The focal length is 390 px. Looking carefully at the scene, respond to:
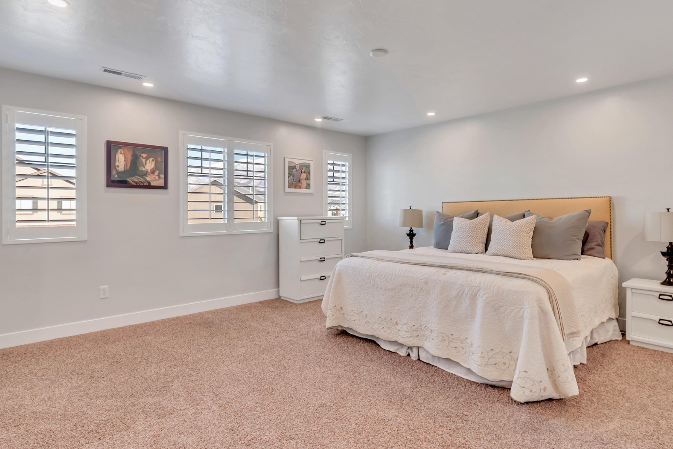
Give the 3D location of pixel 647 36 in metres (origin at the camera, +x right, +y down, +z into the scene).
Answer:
(2.06, -1.24, 2.51)

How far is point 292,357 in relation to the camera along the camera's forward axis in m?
2.95

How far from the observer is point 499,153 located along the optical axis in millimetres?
4384

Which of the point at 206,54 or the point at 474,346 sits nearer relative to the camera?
the point at 474,346

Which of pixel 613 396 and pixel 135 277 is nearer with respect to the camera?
pixel 613 396

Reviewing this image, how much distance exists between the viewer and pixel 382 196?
571 centimetres

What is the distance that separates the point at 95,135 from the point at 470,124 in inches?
155

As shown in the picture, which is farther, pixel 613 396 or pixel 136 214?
pixel 136 214

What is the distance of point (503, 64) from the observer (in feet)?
9.93

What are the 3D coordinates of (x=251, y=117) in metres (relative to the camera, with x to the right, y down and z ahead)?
(-1.01, -1.27, 4.71)

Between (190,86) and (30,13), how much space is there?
1.41 meters

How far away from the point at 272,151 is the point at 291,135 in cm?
38

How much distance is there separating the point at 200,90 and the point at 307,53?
4.68 feet

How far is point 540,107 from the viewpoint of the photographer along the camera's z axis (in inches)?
158

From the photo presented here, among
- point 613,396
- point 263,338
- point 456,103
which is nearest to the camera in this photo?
point 613,396

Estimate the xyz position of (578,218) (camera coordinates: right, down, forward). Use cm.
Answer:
(217, -6, 343)

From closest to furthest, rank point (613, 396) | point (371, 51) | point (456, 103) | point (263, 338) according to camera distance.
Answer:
point (613, 396) < point (371, 51) < point (263, 338) < point (456, 103)

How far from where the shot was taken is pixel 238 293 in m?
4.66

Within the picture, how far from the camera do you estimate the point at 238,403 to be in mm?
2283

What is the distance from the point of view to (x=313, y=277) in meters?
4.79

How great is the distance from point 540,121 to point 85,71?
14.0 feet

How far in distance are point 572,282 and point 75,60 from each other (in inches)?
157

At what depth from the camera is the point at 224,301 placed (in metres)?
4.50
